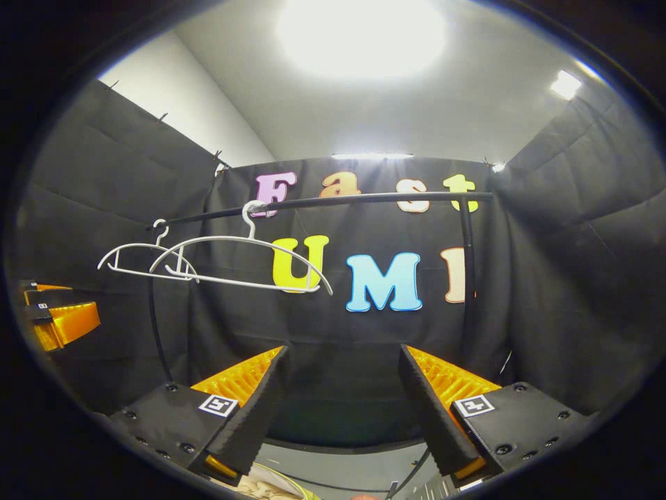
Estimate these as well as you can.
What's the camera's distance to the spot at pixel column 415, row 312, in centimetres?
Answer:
88.3 centimetres
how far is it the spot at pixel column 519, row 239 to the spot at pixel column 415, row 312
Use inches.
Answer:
24.1 inches
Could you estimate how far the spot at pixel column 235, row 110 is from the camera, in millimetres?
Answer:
2231 millimetres
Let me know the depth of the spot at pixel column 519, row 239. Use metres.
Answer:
0.730 metres
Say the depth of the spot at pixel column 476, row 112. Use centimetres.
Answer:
178.3 centimetres
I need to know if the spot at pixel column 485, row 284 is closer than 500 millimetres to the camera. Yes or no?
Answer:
no
